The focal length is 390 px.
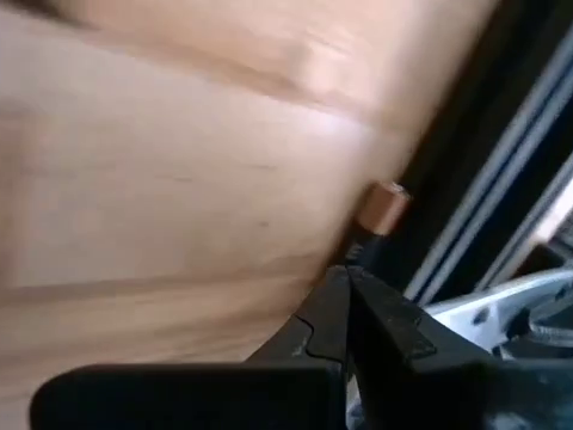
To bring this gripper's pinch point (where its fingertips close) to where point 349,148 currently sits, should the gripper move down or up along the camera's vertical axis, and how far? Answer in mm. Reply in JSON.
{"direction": "up", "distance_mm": 37}

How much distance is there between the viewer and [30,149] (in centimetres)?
6.6

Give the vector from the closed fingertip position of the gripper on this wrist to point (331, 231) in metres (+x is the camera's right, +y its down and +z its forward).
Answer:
(-0.004, -0.014, 0.015)

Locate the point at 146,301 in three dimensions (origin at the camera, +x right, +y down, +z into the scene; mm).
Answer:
(-34, 21, 98)

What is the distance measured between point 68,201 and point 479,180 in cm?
10.7

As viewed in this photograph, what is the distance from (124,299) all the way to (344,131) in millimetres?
68

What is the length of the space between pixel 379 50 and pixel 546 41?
5.0 cm

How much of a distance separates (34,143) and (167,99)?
0.023 m

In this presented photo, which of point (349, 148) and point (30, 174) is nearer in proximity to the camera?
point (30, 174)

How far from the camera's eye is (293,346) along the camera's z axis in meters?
0.061

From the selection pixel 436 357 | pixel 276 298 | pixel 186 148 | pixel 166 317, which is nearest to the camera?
pixel 436 357

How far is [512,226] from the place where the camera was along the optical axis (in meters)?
0.134

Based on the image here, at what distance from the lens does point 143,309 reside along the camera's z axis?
0.099 meters

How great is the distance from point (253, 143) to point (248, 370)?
0.204ft

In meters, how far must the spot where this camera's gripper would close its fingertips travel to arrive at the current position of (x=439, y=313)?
0.039

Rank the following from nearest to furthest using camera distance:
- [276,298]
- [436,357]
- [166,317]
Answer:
[436,357] → [166,317] → [276,298]

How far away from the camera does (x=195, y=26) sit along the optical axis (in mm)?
68

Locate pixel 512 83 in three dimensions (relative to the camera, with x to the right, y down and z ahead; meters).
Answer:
(0.065, -0.038, 0.106)

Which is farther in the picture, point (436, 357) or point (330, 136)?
point (330, 136)

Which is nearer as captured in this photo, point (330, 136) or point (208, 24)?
point (208, 24)

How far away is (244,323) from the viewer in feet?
0.408

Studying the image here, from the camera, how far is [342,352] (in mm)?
60

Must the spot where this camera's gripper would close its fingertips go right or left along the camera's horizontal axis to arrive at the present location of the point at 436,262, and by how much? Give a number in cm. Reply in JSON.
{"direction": "right", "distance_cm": 3.1}

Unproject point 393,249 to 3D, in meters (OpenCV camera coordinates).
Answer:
(0.036, 0.011, 0.127)

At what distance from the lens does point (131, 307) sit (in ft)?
0.315

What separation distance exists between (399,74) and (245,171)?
1.86 inches

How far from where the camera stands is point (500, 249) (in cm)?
13.8
